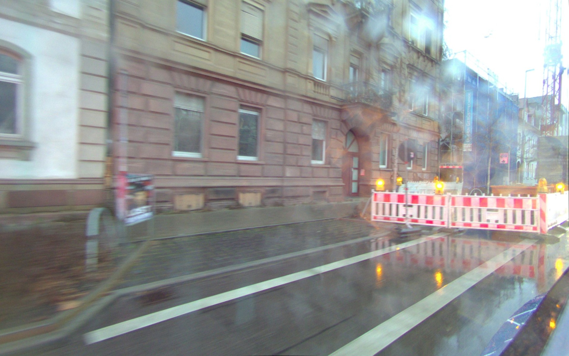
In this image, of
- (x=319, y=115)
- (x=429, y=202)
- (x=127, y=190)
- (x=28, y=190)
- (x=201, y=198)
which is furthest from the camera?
(x=319, y=115)

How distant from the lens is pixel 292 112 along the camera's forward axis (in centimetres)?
1177

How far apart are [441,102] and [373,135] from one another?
29.9ft

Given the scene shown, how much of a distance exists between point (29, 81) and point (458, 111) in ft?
77.0

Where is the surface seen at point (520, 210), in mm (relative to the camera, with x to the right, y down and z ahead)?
(6452, 922, 7902)

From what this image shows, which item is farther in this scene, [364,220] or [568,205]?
[568,205]

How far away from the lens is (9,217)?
6550mm

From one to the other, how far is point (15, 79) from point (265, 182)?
7389 millimetres

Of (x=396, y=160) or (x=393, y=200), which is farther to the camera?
(x=396, y=160)

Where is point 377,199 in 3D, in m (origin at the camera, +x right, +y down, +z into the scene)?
(3.06, 0.77, 9.27)

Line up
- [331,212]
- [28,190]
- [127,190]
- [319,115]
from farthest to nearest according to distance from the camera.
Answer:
1. [319,115]
2. [331,212]
3. [28,190]
4. [127,190]

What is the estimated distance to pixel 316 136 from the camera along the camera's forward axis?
42.8ft

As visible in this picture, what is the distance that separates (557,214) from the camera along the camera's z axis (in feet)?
28.7

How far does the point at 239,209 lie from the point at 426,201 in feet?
19.2

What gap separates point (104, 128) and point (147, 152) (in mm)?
1190

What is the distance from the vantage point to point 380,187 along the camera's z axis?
52.2 ft

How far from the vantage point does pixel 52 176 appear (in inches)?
280

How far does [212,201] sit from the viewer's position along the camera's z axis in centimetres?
966

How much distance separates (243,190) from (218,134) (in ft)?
6.90

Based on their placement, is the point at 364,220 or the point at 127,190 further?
the point at 364,220

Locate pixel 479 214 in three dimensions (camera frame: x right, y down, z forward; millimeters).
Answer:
(5550, 1076, 8222)

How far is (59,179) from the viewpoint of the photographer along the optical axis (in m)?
7.15

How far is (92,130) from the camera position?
24.6 ft
